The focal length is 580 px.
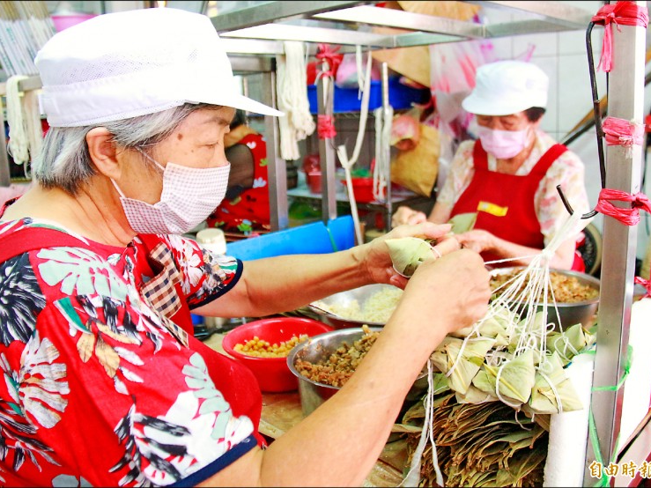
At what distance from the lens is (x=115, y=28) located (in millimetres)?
1190

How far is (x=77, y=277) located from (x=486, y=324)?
101 centimetres

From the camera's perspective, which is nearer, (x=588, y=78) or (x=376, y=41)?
(x=376, y=41)

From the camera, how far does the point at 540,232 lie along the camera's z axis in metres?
3.28

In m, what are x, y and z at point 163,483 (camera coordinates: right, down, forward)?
(-0.28, 0.42, 1.01)

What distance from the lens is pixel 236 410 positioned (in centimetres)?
135

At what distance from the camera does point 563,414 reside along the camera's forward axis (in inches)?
53.0

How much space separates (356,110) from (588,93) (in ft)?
5.93

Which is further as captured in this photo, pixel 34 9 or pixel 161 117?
pixel 34 9

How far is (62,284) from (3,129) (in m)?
3.59

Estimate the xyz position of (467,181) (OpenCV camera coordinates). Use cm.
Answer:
(91, -40, 374)

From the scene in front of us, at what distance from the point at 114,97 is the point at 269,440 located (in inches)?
45.5

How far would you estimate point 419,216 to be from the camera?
6.90 ft

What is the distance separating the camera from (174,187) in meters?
1.31

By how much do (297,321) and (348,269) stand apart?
1.37 feet

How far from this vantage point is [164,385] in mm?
1033

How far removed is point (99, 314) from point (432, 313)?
0.65 meters

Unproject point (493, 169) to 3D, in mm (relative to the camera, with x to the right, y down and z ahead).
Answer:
(1029, -456, 3565)

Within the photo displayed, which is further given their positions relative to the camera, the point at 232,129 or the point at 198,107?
the point at 232,129

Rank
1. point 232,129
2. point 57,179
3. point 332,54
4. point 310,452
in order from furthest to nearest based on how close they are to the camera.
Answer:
point 232,129 → point 332,54 → point 57,179 → point 310,452

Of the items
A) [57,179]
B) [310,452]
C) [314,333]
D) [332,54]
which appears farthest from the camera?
[332,54]

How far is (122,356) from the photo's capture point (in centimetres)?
103

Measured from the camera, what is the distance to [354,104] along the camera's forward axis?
4313 millimetres
